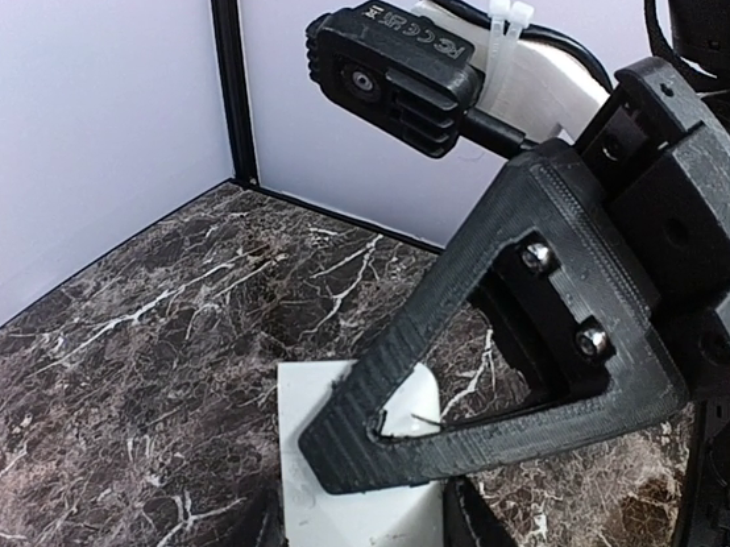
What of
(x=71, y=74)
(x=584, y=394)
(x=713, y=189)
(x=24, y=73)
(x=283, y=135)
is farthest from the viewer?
(x=283, y=135)

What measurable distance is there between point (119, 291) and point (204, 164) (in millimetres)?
289

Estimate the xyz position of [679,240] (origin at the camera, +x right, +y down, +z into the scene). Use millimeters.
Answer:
(60, -6, 72)

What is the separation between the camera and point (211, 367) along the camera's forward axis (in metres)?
0.407

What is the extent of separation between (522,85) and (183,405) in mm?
372

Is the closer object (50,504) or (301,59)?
(50,504)

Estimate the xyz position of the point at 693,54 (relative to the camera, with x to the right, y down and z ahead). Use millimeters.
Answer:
(103, -67, 103)

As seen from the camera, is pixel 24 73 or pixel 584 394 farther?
pixel 24 73

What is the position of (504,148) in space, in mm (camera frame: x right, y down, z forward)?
(39, -34, 118)

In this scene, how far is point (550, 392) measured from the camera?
4.20 inches

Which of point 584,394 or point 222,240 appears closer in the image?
point 584,394

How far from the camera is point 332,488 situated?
8.7 centimetres

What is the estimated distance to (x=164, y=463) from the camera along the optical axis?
0.324 meters

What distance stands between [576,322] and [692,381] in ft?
0.096

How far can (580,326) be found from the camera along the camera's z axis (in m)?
0.084

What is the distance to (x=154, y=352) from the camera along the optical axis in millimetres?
418

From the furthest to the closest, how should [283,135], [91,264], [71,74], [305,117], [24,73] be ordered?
1. [283,135]
2. [305,117]
3. [91,264]
4. [71,74]
5. [24,73]

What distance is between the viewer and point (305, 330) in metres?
0.446

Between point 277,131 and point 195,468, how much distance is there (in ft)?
1.761

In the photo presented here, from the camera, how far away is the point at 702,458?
11.59 inches

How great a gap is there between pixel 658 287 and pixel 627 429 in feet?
0.097

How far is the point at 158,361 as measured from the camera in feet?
1.344

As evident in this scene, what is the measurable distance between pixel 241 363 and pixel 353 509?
34.3cm
